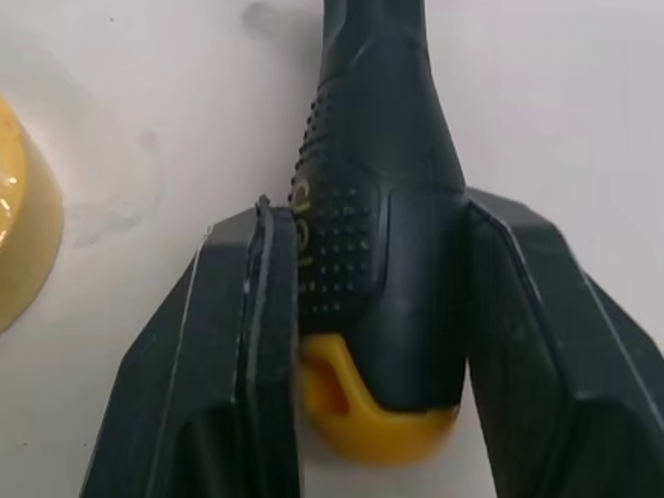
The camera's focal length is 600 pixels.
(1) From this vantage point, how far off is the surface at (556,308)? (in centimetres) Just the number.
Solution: 6.5
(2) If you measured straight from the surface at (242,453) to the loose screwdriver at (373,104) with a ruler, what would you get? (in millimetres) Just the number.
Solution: 53
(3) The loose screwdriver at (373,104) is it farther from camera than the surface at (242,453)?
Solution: yes
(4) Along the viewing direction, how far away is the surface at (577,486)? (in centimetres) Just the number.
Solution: 6.3
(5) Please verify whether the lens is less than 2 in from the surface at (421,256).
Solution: no
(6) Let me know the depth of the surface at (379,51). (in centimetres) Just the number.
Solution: 9.4
